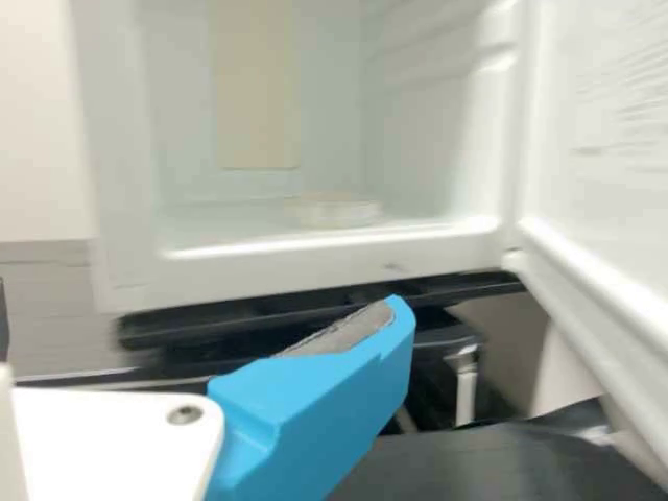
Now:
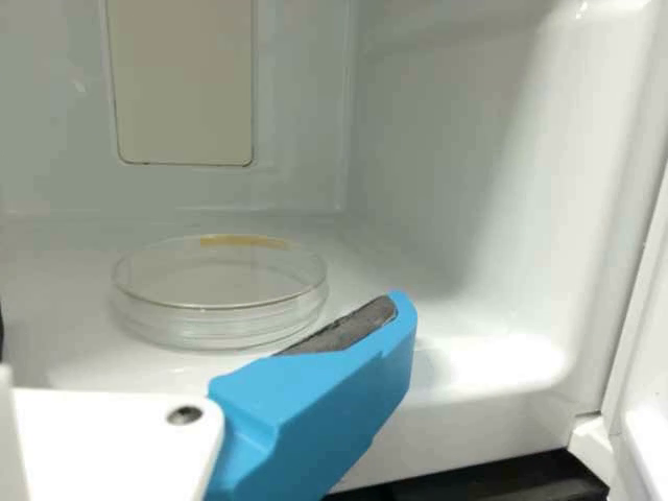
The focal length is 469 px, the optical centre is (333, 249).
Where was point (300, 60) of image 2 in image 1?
[328, 105]
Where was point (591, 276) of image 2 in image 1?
[502, 180]
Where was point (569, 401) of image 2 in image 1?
[499, 239]
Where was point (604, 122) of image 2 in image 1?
[500, 115]
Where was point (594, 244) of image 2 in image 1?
[502, 166]
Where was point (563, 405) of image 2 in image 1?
[497, 241]
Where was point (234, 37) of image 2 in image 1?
[289, 93]
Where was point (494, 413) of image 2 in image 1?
[467, 243]
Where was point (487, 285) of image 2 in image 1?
[458, 205]
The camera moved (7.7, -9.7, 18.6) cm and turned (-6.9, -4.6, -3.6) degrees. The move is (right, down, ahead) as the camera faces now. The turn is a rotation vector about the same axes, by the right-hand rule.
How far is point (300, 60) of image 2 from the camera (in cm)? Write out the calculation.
In image 1: (328, 105)
Lens distortion: small
With the camera's turn undone = (328, 105) rotated by (6.9, 4.6, 3.6) degrees = (378, 41)
Shift in x = 378 − 300 = 78 px
Pixels from centre = 378 − 333 = 45 px
Depth = (focal length × move right − pixels from centre × move ahead) ÷ shift = (469 × 7.7 − 45 × 18.6) ÷ 78 = (3611.3 − 837) ÷ 78 = 2774.3 ÷ 78 = 35.6 cm
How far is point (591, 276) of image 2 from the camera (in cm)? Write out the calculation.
In image 1: (502, 180)
Lens distortion: small
With the camera's turn undone = (502, 180) rotated by (6.9, 4.6, 3.6) degrees = (557, 130)
Shift in y = 130 − 276 = -146 px
Pixels from centre = 130 − 249 = -119 px
Depth = (focal length × move down − pixels from centre × move ahead) ÷ shift = (469 × (-9.7) − (-119) × 18.6) ÷ (-146) = (-4549.3 − (-2213.4)) ÷ (-146) = -2335.9 ÷ (-146) = 16.0 cm
